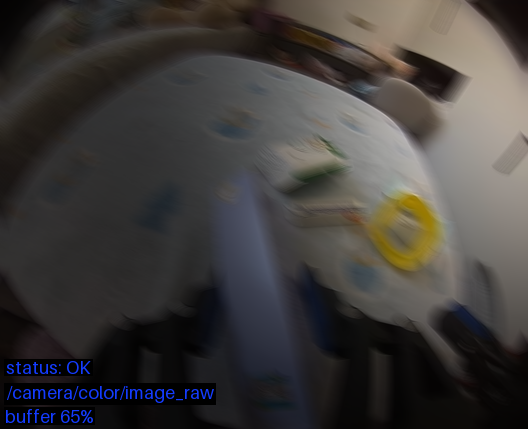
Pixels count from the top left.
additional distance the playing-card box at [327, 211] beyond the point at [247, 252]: 7.6 centimeters.
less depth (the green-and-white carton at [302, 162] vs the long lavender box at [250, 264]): The long lavender box.
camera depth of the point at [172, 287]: 12.9 centimeters.
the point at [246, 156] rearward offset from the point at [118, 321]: 15.1 centimeters.
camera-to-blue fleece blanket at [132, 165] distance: 17.2 centimeters.
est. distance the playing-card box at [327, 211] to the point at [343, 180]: 7.8 centimeters.
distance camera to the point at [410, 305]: 16.7 centimeters.
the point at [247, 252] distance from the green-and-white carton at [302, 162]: 11.9 centimeters.
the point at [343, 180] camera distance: 23.4 centimeters.
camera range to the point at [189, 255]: 14.4 centimeters.
